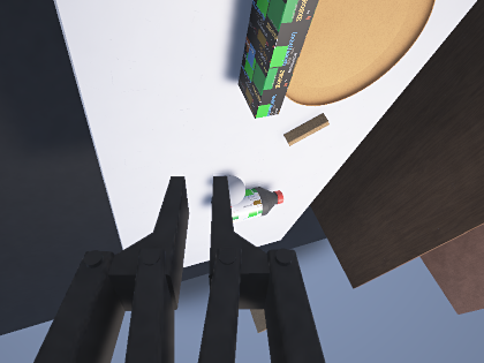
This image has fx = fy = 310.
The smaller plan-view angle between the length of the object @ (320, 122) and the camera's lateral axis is 23°.
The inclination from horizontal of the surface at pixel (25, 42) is 0°.
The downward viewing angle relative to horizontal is 26°.
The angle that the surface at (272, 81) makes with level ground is 1°.
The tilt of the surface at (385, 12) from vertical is 90°.
